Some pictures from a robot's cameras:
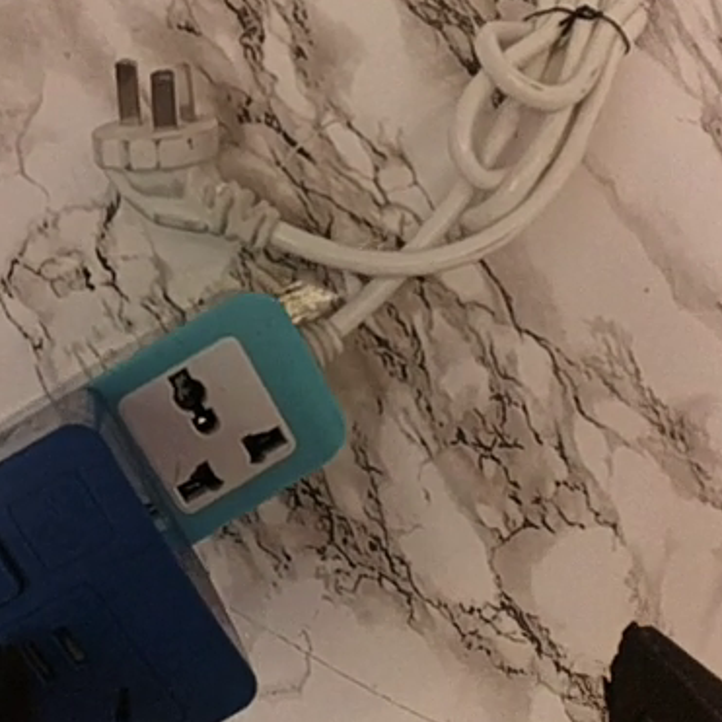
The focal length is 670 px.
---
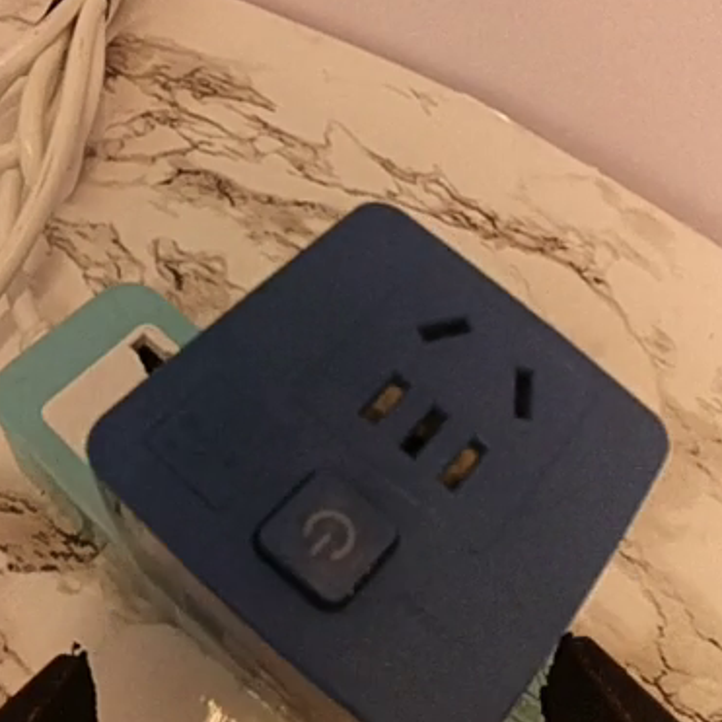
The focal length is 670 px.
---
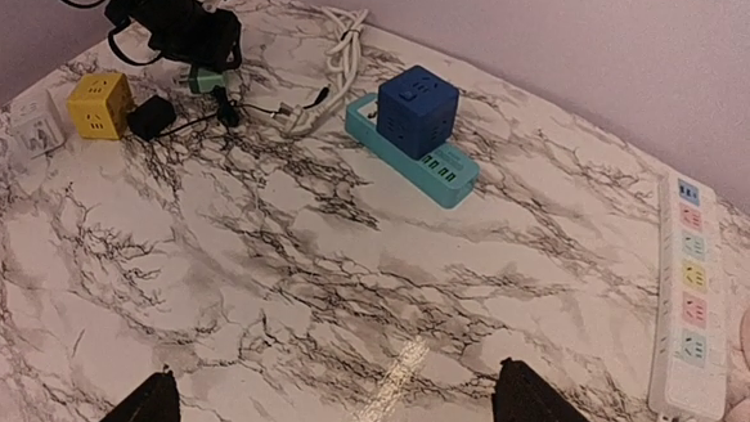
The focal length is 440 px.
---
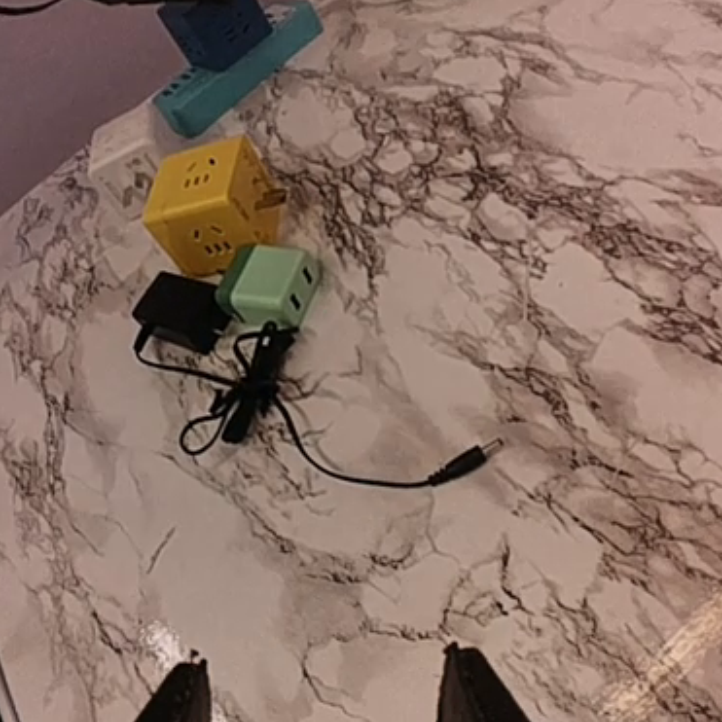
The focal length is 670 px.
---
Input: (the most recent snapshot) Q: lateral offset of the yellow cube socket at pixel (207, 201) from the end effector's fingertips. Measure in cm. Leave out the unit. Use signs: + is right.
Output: -5.5
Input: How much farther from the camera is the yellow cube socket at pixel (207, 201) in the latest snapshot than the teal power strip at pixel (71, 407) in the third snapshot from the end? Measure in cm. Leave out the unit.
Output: 22.7
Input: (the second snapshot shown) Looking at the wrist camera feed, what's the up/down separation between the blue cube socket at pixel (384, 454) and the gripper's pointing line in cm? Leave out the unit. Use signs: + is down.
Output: -4.2
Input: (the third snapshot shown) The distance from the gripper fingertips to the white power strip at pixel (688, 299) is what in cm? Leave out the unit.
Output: 42.4
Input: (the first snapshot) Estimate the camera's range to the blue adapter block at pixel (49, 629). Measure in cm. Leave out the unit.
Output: 9.5
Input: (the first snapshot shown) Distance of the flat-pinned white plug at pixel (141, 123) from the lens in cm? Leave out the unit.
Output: 17.0
